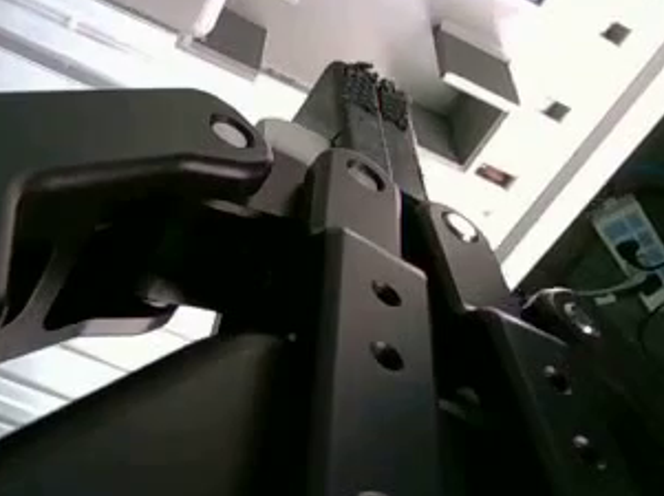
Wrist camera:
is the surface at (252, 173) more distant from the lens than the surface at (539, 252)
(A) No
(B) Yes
A
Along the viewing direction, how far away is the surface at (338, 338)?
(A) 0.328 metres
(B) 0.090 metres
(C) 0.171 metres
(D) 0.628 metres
B
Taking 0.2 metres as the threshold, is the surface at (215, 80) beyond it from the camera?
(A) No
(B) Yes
B
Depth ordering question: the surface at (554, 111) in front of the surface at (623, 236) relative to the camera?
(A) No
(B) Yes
B
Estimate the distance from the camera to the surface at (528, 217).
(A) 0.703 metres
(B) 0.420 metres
B
